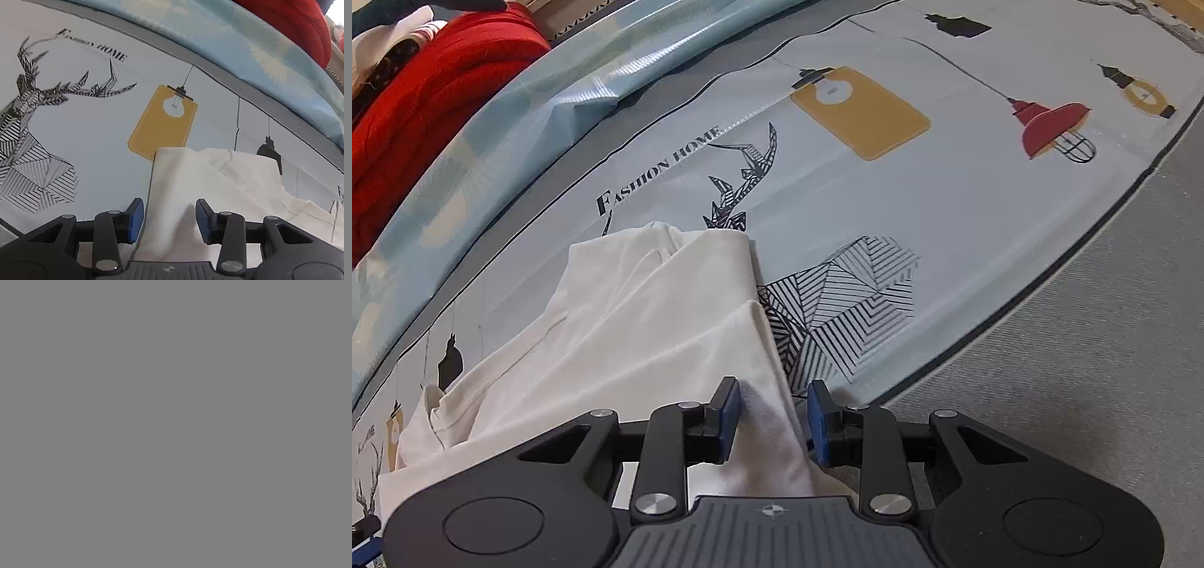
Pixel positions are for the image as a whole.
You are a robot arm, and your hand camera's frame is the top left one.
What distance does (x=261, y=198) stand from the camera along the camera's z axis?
0.224m

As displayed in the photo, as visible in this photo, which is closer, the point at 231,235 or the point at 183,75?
the point at 231,235

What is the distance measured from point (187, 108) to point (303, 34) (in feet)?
1.495

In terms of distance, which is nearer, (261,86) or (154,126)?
(154,126)

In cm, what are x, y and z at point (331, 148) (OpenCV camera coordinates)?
(40.3, 1.6, 42.8)

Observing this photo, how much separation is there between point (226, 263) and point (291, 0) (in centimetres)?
59.4

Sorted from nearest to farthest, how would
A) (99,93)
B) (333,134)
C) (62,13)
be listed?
(99,93) < (62,13) < (333,134)

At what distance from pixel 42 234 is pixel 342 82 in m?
1.414

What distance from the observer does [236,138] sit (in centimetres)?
29.3

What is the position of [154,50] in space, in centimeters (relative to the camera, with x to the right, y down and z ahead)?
(-2.8, -14.6, 32.5)

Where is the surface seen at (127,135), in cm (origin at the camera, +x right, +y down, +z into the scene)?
(-4.7, -0.5, 22.5)

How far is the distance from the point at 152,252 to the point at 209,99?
0.230 meters

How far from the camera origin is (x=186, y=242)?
161mm

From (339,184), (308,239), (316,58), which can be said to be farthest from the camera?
(316,58)

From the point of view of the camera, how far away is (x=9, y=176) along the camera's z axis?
0.152m

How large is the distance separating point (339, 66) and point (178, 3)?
1046 millimetres

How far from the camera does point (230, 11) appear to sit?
45.6 cm

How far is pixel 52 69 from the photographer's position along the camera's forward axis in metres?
0.229

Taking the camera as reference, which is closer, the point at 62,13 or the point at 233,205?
the point at 233,205

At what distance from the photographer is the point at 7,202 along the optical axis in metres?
0.139

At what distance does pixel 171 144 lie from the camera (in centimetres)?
24.1

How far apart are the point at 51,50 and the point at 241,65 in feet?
1.115

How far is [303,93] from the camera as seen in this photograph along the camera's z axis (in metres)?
0.440
